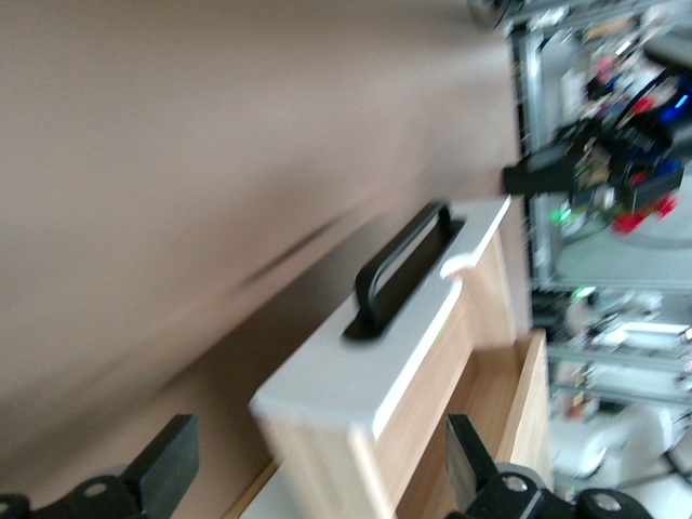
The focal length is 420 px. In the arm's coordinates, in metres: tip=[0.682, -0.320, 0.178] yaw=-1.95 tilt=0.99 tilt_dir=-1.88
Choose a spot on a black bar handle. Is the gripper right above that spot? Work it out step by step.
Black bar handle: pixel (371, 273)
Where the gripper would land: (96, 362)
Gap right in the image ≈ 0.108 m
Gap up in the image ≈ 0.053 m
Image right, in the arm's axes = (cos(yaw), sin(yaw)) = (cos(-1.95), sin(-1.95)) = (-0.370, -0.929)
Image up, in the arm's axes = (-sin(yaw), cos(yaw)) = (0.929, -0.370)
Move = gap right × image right + gap up × image up = 0.108 × (-0.370, -0.929) + 0.053 × (0.929, -0.370) = (0.009, -0.120) m
Goal = tip + move = (0.682, -0.320) + (0.009, -0.120) = (0.691, -0.440) m
Length of the move = √(0.009² + (-0.120)²) = 0.120 m
Lined up (within 0.02 m)? 0.120 ≥ 0.02, so no
